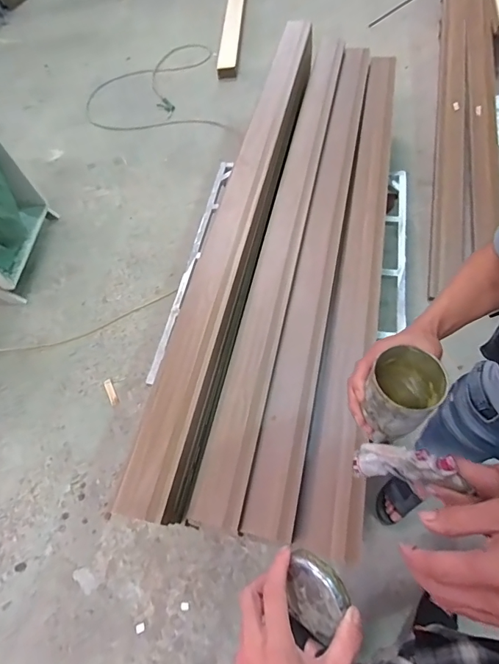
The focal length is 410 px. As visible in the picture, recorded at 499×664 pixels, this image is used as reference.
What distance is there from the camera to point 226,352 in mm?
1191

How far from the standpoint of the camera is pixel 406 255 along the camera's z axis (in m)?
1.679

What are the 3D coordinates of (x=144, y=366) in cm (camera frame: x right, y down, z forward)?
(-44.1, 14.3, 174.8)

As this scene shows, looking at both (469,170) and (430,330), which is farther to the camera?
(469,170)

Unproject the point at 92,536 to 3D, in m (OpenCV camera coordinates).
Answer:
(-0.525, 0.683, 1.430)

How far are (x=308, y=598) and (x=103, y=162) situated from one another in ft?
8.140

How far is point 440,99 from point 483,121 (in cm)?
25.8

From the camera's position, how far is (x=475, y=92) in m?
2.040

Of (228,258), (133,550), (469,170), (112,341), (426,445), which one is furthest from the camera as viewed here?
(469,170)

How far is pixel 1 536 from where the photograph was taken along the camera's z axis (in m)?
1.440

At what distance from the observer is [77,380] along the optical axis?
171.9 cm

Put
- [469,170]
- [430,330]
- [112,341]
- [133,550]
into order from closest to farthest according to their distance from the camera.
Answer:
[430,330], [133,550], [112,341], [469,170]

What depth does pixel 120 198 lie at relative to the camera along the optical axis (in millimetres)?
2230

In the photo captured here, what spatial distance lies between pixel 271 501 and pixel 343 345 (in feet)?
1.624

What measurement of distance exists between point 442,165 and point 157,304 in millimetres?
1557

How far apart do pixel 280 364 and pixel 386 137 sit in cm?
110.9

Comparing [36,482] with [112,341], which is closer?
[36,482]

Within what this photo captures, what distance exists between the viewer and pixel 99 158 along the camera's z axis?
2367 mm

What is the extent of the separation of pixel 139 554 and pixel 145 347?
79.8 centimetres

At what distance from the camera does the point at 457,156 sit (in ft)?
6.553

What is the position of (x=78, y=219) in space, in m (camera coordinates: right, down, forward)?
(-0.906, -0.601, 2.159)

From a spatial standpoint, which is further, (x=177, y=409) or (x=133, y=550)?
(x=133, y=550)

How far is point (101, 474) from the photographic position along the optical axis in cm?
151.7
